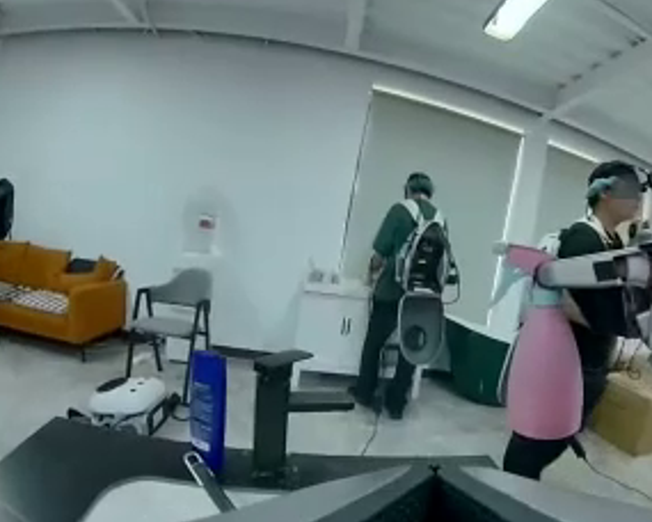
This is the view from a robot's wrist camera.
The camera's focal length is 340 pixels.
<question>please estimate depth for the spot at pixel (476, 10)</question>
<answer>206.7 centimetres</answer>
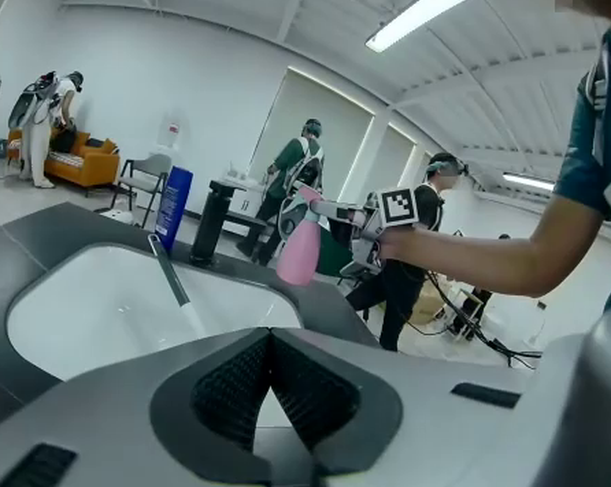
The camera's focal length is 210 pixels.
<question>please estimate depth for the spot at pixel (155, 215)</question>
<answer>225.6 centimetres</answer>
